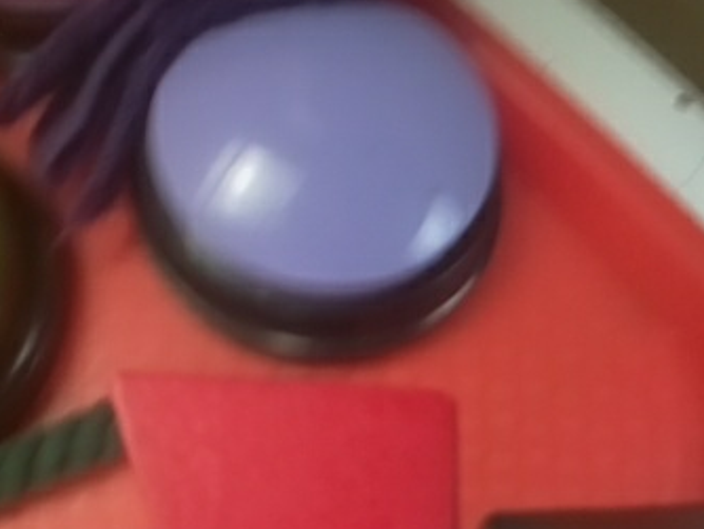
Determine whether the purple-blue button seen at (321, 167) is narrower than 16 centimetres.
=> yes
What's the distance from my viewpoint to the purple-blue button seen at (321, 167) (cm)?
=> 13 centimetres.
